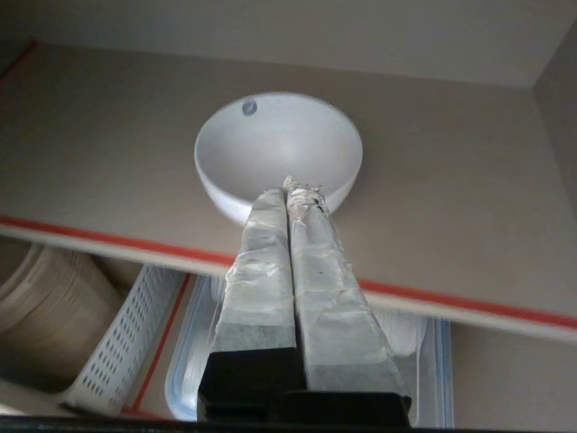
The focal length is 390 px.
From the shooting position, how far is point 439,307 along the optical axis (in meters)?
0.279

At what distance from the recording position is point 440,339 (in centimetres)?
46.0

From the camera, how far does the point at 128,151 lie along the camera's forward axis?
1.192ft

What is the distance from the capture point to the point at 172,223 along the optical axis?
0.313 m

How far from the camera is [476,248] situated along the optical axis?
310 millimetres

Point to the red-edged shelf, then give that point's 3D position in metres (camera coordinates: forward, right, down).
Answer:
(48, 156), at (0.357, -0.235, -0.059)

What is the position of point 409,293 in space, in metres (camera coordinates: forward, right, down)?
(0.284, 0.086, 0.055)

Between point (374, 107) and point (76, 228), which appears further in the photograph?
point (374, 107)

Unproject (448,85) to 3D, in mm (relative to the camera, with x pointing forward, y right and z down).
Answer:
(439, 174, -144)

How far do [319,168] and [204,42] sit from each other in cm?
23.7

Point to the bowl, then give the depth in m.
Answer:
(278, 149), 0.330 m

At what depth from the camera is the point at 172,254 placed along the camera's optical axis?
295 mm

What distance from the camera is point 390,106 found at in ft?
1.368

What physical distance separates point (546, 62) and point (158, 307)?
568mm

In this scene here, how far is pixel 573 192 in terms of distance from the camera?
323 millimetres

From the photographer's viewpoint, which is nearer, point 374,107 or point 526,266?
point 526,266

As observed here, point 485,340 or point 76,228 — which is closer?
point 76,228

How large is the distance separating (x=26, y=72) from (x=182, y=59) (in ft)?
0.635

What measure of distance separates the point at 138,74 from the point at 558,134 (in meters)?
0.432
